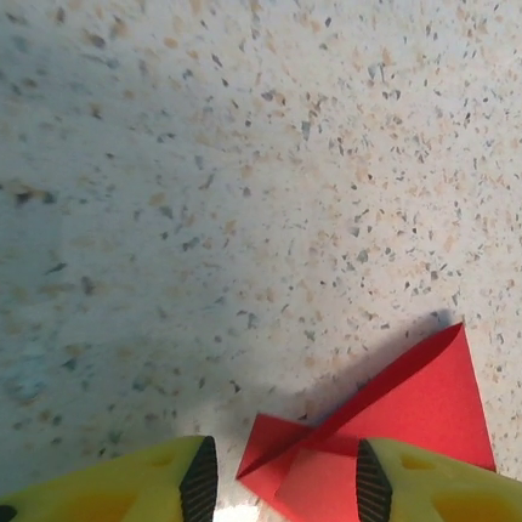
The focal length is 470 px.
Q1. How far off is the red paper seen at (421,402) from whoever took this picture, in centimeters?
A1. 13.2

Q2. Looking at the gripper, is the red paper off to its left or its right?
A2. right

